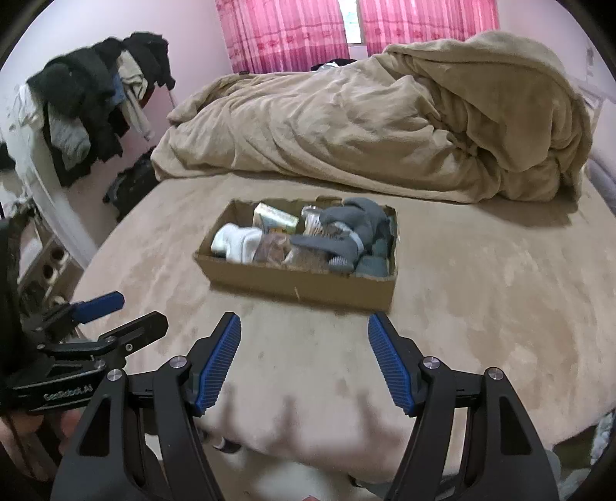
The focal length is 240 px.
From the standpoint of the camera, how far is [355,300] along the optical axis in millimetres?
259

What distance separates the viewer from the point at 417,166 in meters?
0.374

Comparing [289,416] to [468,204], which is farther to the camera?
[468,204]

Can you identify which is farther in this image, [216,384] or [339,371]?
[339,371]

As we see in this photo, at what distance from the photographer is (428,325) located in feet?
0.802

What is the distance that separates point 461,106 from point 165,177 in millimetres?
853

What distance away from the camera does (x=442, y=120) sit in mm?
353

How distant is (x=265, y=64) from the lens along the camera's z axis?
2.058 m

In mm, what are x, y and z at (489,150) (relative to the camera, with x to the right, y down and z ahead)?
(350, -192, 316)

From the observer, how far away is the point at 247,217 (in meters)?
0.374

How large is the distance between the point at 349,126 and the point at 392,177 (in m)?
0.124

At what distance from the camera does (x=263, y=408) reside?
0.219 meters

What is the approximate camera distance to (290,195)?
0.469m

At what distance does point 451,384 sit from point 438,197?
0.424 m

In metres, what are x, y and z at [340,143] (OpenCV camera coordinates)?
(0.066, -0.203, 0.406)

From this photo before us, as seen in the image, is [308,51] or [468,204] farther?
[308,51]

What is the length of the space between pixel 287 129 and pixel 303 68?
7.790ft

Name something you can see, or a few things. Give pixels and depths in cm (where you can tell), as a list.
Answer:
- small green-and-white carton (275, 220): 32.8 cm
- shallow cardboard box (292, 283): 26.4 cm
- rack (88, 104)
- bunched tan blanket (384, 126): 35.2 cm
